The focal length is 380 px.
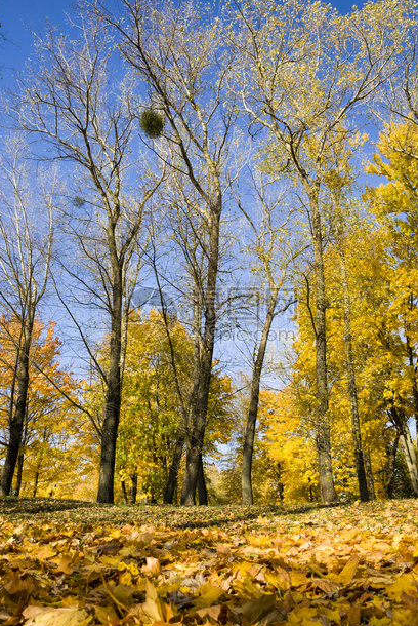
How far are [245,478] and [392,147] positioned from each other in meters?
11.4

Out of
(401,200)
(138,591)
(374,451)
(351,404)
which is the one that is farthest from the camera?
(374,451)

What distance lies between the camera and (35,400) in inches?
665

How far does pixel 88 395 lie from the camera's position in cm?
1552

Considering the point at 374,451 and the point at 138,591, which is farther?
the point at 374,451

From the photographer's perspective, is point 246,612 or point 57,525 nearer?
point 246,612

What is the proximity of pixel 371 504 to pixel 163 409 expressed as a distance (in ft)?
29.8

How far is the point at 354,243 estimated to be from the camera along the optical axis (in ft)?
39.7

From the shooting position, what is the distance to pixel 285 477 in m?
18.0

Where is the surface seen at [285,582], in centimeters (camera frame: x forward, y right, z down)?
(165, 33, 117)

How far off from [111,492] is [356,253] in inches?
387

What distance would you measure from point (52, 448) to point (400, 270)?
15.1m

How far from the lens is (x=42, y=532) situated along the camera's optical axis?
369 cm

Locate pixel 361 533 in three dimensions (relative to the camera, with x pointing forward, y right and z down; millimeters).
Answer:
(3376, 1349, 1950)

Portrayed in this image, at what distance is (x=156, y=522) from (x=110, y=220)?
29.4 ft

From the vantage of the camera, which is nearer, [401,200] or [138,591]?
[138,591]

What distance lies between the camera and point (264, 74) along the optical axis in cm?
984

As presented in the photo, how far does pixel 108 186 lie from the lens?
11.9 metres

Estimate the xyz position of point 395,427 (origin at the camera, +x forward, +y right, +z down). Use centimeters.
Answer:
(1420, 696, 426)

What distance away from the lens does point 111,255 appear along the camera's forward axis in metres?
11.6

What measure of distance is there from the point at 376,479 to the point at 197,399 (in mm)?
17142

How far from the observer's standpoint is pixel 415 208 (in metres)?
11.9

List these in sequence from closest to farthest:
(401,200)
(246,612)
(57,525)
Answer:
(246,612), (57,525), (401,200)
